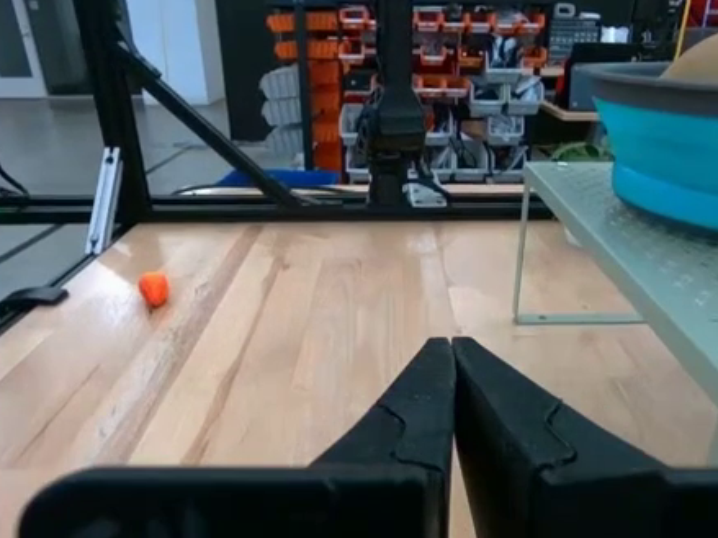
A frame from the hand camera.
Input: Is the point at (522, 345) further back in the scene than the point at (177, 177)?
a: Yes
b: No
Output: b
Input: I need to know: is the point at (293, 131) over 20 ft from the camera?
a: Yes
b: No
Output: b
Input: How far is the point at (704, 255) away from the point at (216, 89)?
a: 17.1 ft
b: 144.3 ft
c: 34.9 ft
d: 70.9 ft
Output: a
Input: camera to the point at (293, 265) distance pls
a: 4.1 ft
b: 8.3 ft
c: 2.1 ft
Output: c
Input: Please estimate how far the point at (602, 10) lies from the point at (293, 265).
a: 11.0 ft
b: 16.0 ft
Output: b
Input: please estimate depth for the point at (704, 255)
a: 0.2 ft
b: 0.8 ft
c: 0.4 ft
d: 1.7 ft
Output: b
Input: need distance the point at (177, 177) to the point at (293, 131)
a: 6.5 ft
b: 3.3 ft
Output: b
